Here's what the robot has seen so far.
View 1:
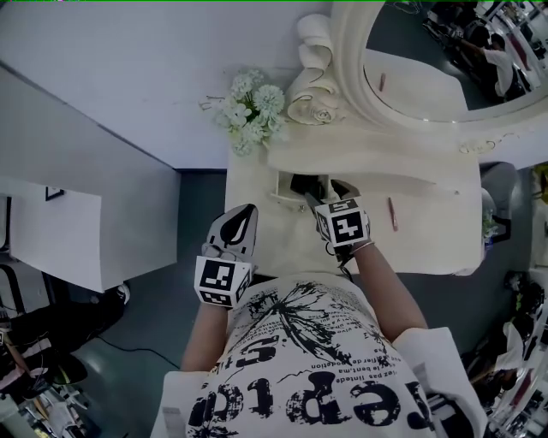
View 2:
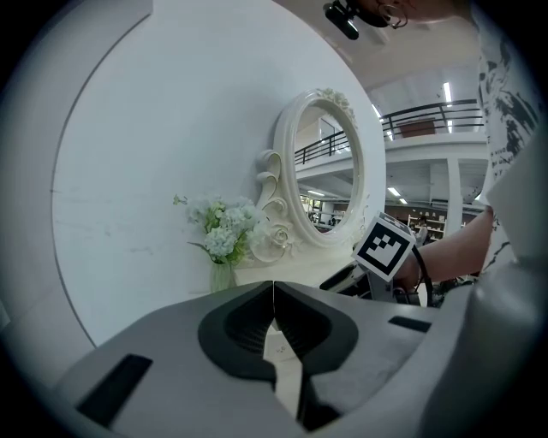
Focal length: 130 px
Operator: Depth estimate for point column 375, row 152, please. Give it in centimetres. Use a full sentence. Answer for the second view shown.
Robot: Point column 375, row 152 lies at roughly 73.2cm from the camera.
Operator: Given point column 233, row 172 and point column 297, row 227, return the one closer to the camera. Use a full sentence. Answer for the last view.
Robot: The nearer to the camera, of point column 233, row 172 and point column 297, row 227, is point column 233, row 172.
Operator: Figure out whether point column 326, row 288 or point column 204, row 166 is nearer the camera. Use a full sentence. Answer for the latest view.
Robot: Of point column 204, row 166 and point column 326, row 288, nearest the camera position is point column 326, row 288.
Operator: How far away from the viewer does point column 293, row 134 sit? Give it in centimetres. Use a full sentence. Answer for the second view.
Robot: The estimated depth of point column 293, row 134 from the camera is 33.8cm.
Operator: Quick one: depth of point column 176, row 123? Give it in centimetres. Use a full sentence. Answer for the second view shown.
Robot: The estimated depth of point column 176, row 123 from the camera is 23.9cm.
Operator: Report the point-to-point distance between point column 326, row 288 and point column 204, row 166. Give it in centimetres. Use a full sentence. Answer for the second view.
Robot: The direct distance between point column 326, row 288 and point column 204, row 166 works out to 39.7cm.
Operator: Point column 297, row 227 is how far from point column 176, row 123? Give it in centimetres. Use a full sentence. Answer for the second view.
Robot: The distance from point column 176, row 123 to point column 297, row 227 is 45.1cm.
